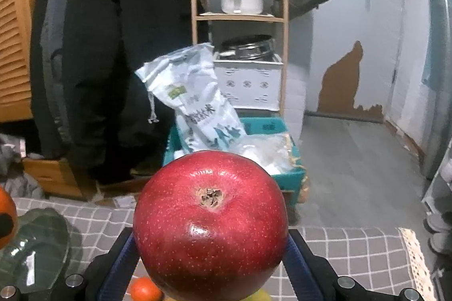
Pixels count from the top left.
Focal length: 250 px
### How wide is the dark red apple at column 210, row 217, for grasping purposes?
Approx. 0.063 m.

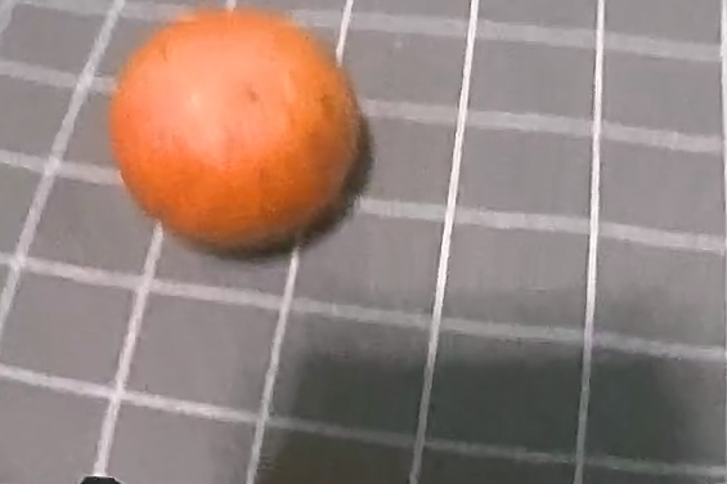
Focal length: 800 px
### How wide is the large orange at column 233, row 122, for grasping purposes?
Approx. 0.062 m.

